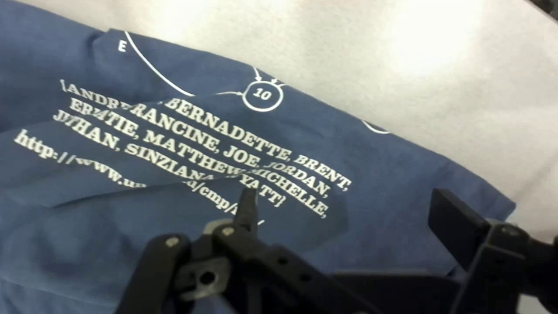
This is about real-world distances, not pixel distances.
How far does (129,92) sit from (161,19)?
62 millimetres

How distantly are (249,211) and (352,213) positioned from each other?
0.506ft

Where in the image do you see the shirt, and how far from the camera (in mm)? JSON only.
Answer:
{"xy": [379, 170], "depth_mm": 254}

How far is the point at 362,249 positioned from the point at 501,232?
167mm

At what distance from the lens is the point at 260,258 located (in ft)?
0.306

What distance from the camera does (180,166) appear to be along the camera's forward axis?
0.256 metres

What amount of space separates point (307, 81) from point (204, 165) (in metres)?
0.106

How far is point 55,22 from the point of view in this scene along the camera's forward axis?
0.808ft

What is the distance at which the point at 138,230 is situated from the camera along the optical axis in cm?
26.2

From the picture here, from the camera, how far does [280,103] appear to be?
25.2cm

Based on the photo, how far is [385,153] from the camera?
25.1 centimetres

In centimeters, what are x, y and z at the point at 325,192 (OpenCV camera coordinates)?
(3.8, 2.9, 26.7)

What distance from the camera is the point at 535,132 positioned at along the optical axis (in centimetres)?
25.4

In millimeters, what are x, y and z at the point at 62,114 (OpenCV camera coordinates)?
(-176, -35, 259)

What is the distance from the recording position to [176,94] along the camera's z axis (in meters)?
0.256
